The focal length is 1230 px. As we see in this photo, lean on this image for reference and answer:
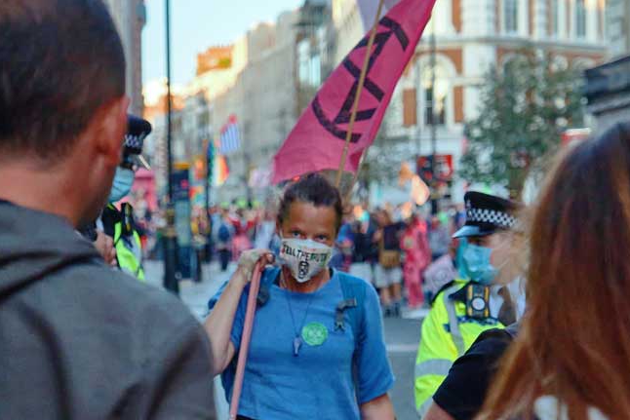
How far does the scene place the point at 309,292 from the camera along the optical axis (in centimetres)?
466

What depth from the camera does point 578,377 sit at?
1.77m

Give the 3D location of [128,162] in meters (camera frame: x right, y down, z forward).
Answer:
(-0.88, -0.23, 5.85)

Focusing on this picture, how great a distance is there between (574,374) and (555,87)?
44.5 meters

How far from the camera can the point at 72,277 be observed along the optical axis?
1.51 m

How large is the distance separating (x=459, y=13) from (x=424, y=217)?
116 feet

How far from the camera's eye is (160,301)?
59.5 inches

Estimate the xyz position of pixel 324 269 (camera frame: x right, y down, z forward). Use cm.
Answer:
(4, 23, 471)

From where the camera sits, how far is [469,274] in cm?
557

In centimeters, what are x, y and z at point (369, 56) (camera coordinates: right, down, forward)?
(25, -71, 572)

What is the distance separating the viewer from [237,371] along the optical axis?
4.40 meters

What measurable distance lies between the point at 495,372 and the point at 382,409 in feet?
7.64

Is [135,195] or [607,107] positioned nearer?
[607,107]

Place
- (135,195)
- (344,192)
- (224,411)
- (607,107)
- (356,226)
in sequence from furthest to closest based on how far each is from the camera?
(135,195)
(607,107)
(356,226)
(224,411)
(344,192)

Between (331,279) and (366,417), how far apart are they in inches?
21.9

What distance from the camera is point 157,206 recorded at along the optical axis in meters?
55.8

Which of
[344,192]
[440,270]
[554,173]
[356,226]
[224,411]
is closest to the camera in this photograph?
[554,173]

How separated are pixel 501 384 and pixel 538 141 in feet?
141

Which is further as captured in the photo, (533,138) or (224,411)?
(533,138)

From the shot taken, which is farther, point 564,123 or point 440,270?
point 564,123

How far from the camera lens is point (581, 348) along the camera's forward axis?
1.79m

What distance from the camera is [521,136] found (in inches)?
1726

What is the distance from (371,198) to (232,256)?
19.6 meters
